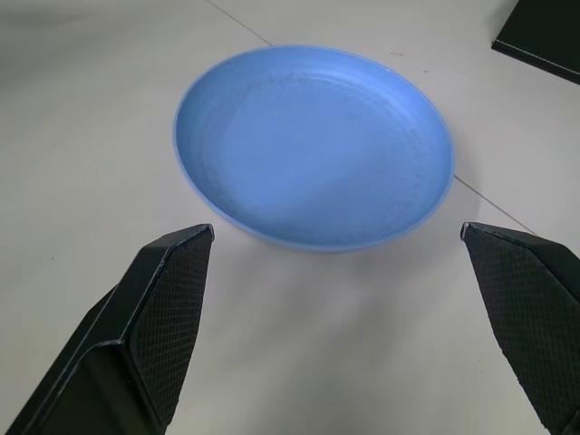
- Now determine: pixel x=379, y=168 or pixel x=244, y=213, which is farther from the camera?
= pixel x=379, y=168
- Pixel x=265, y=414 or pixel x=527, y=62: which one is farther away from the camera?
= pixel x=527, y=62
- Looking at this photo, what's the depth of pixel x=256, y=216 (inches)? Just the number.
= 9.1
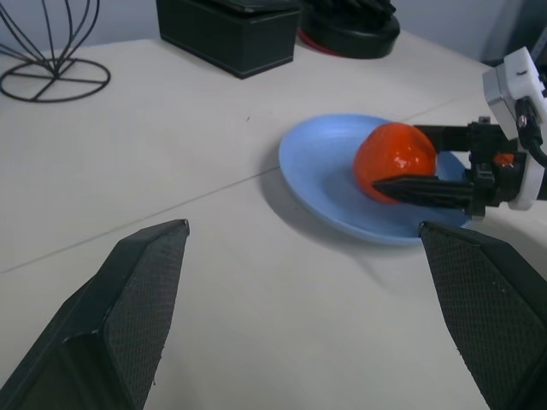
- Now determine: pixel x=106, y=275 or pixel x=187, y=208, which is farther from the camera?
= pixel x=187, y=208
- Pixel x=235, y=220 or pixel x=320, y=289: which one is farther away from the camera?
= pixel x=235, y=220
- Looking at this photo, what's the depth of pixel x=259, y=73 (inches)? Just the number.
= 21.0
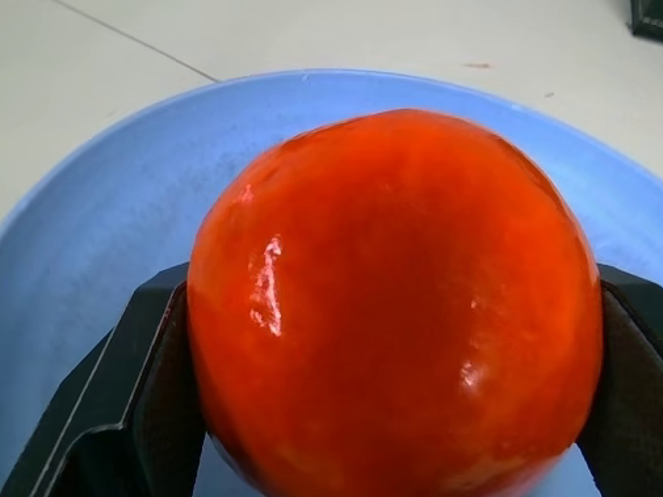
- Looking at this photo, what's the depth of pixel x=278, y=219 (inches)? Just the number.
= 2.6
